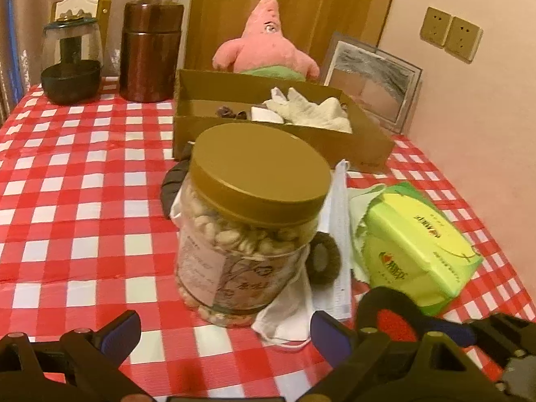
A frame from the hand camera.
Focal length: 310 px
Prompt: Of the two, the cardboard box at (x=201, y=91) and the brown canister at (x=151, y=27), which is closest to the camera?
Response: brown canister

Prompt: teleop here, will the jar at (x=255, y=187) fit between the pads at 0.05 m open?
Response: No.

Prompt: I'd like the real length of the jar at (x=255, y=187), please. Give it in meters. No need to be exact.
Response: 0.16

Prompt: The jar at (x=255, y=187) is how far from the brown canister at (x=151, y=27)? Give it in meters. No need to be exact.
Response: 0.44

